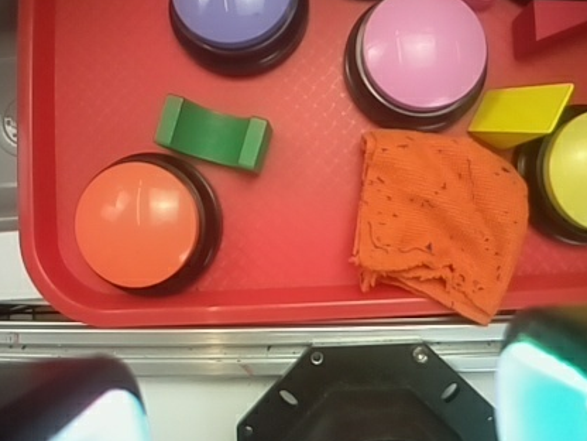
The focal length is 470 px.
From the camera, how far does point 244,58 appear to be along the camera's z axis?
10.79 inches

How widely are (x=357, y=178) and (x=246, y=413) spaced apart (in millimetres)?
158

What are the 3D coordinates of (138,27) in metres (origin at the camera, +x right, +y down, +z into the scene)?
(-0.098, -0.122, 0.295)

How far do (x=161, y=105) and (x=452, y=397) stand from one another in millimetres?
246

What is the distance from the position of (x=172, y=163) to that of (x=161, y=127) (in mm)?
22

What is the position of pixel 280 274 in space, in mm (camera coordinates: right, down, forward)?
(-8, 33, 287)

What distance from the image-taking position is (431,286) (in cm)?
26.7

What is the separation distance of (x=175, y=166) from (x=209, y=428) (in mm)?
160

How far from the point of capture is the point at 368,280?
26.5cm

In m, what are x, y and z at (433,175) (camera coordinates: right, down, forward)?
(0.079, -0.025, 0.258)

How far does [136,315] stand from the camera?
0.281 m

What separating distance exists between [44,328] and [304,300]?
0.162m

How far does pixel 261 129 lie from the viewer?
261 millimetres

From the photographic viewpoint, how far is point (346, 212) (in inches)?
11.22

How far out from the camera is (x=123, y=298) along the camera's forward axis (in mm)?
288

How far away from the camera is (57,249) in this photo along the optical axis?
0.959ft

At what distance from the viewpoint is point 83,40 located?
0.297m

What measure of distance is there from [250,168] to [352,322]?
0.109 metres
